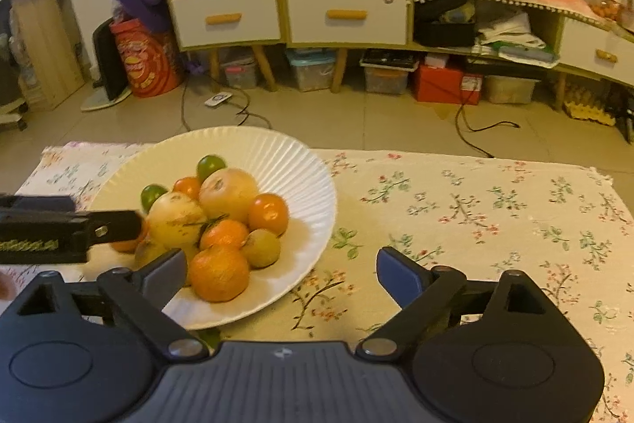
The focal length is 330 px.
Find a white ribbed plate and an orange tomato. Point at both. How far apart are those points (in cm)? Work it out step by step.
White ribbed plate: at (285, 169), depth ≈ 28.4 cm
Orange tomato: at (268, 213), depth ≈ 22.6 cm
Difference across the image ≈ 3.4 cm
Depth difference = 28.4 - 22.6 = 5.8 cm
Straight-line distance = √(difference across the image² + depth difference²) = √(3.4² + 5.8²) = 6.7 cm
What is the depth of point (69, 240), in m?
0.13
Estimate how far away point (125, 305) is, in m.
0.07
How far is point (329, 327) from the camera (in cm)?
19.8
